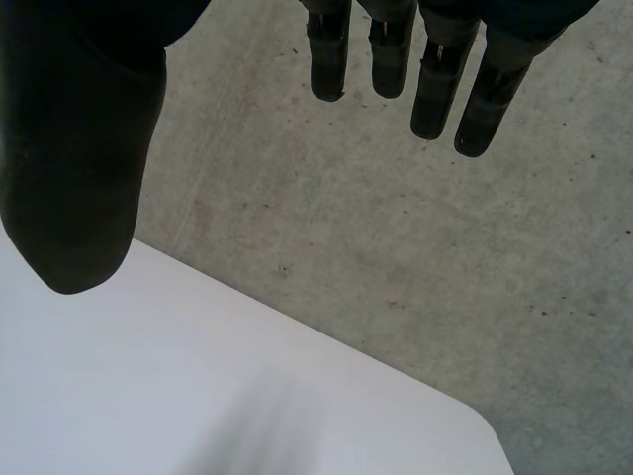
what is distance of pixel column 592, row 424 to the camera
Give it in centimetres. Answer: 67.4 cm.
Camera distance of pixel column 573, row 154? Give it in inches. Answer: 23.9 in.
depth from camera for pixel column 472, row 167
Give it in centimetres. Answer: 63.3 cm.
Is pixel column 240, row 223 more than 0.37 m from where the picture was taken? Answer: Yes.
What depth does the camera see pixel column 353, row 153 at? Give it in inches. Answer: 25.9 in.
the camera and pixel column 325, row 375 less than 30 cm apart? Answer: No.
